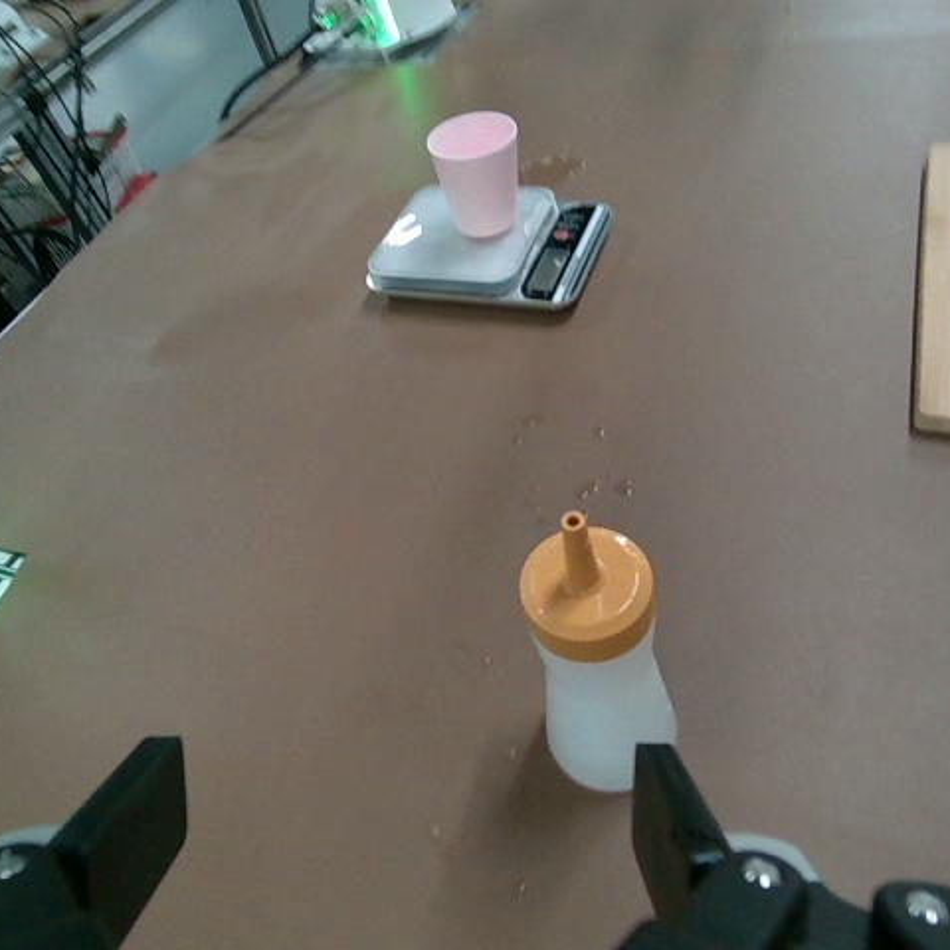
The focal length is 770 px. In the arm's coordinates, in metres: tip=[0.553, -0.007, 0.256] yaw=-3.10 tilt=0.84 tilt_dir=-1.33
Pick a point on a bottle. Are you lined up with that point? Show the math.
Bottle: at (586, 584)
Spot straight below the gripper: below the picture
Error right in the picture ≈ 0.038 m
Error up in the picture ≈ 0.098 m
Picture right, in the arm's axes = (cos(yaw), sin(yaw)) = (cos(-3.10), sin(-3.10)) = (-0.999, -0.042)
Picture up, in the arm's axes = (-sin(yaw), cos(yaw)) = (0.042, -0.999)
Move = error right · picture right + error up · picture up = 0.038 · (-0.999, -0.042) + 0.098 · (0.042, -0.999) = (-0.034, -0.099) m
New position = tip + move = (0.553, -0.007) + (-0.034, -0.099) = (0.519, -0.106) m
Length of the move = √((-0.034)² + (-0.099)²) = 0.105 m
Lined up (within 0.02 m)? 0.105 ≥ 0.02, so no
